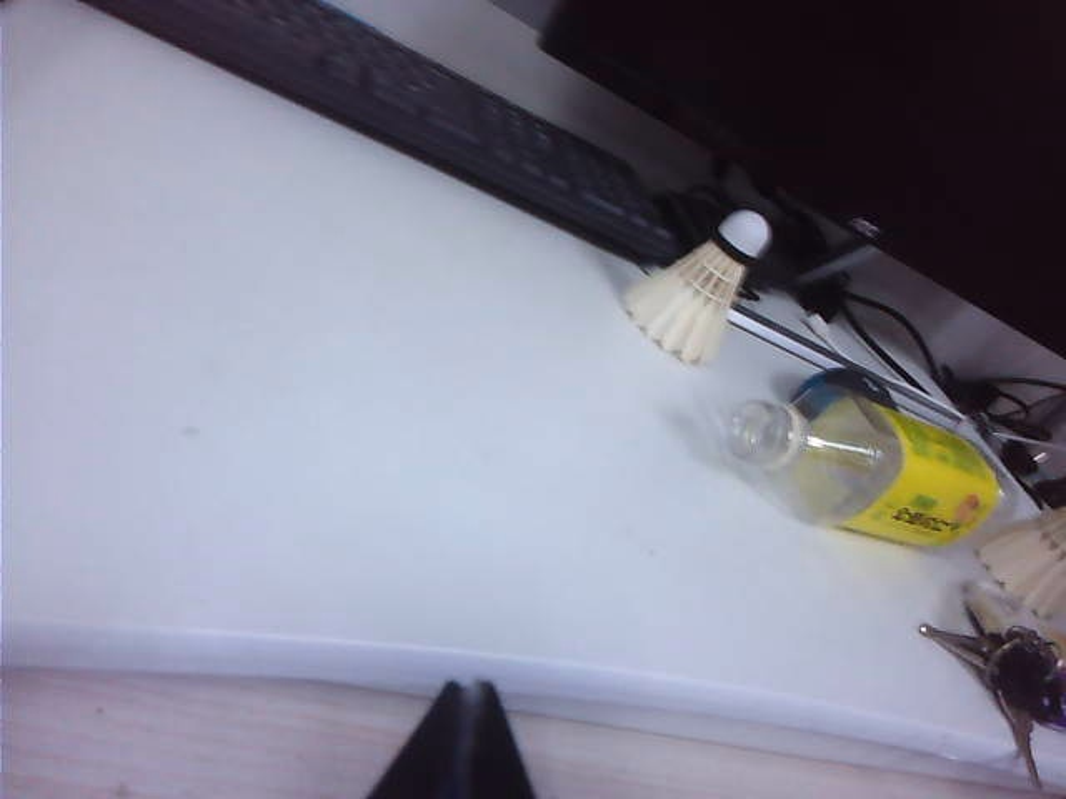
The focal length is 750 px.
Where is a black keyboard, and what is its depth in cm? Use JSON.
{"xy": [308, 50], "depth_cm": 39.9}
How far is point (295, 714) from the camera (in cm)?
20.5
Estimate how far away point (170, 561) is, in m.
0.184
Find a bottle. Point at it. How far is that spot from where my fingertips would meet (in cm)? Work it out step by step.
Where the fingertips would meet: pixel (473, 704), depth ≈ 9.5 cm
Bottle: pixel (860, 466), depth ≈ 35.2 cm
Ahead = object depth - fingertip depth = 35.2 - 9.5 = 25.7 cm
Right of the fingertips ≈ 15.5 cm
Down from the fingertips ≈ -0.8 cm
Distance = √(ahead² + right² + down²) = √(25.7² + 15.5² + (-0.8)²) = 30.0 cm
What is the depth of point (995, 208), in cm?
55.4
